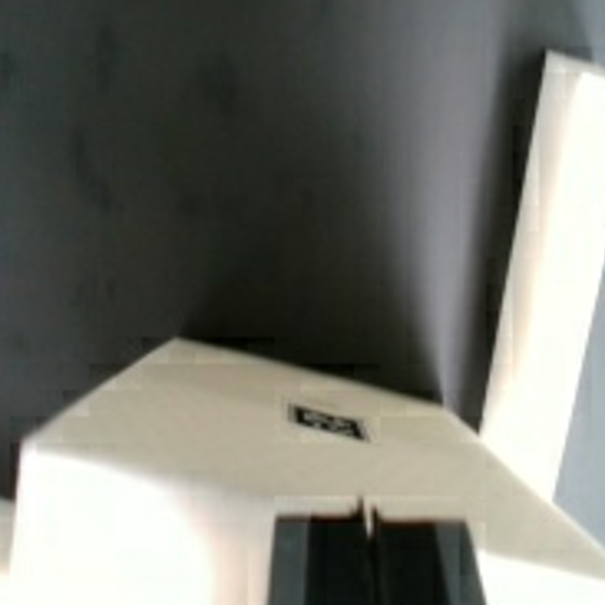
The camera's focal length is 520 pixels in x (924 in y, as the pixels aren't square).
Q: How much distance separates the camera from point (302,272)? I need it in centimetres. Just the number.
A: 22
Q: Please compute the straight-line distance between point (170,90) and point (114,325). I need it in centimetres. Just the number.
A: 6
Q: Depth estimate for point (170,90), please. I need it in centimetres. Just the number.
A: 20
Q: Quick one: depth of point (527,18)? I need it in centimetres. Just the number.
A: 19
Q: distance camera point (114,325)
I need it in centimetres. Just the number.
A: 23
Q: How far away does point (259,262) sit from the point where this was shot? I need it in centimetres. Just the number.
A: 22
Q: What is the true 3D distance from point (527,18) to point (414,14)? I need it in centimetres. Just the number.
A: 4
